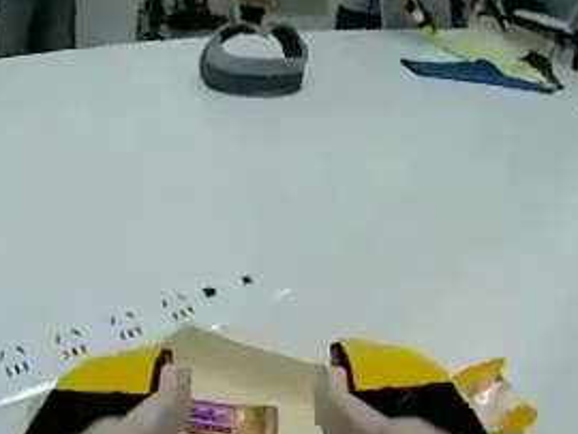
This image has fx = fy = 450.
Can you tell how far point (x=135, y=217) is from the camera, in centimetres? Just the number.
39.4
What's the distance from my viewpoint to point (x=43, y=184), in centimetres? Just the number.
39.8
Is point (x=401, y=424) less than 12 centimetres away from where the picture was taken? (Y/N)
Y.
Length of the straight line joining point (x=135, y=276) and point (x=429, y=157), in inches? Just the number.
16.9
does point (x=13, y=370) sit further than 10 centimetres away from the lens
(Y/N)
Y.
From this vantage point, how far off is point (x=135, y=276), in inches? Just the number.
13.3
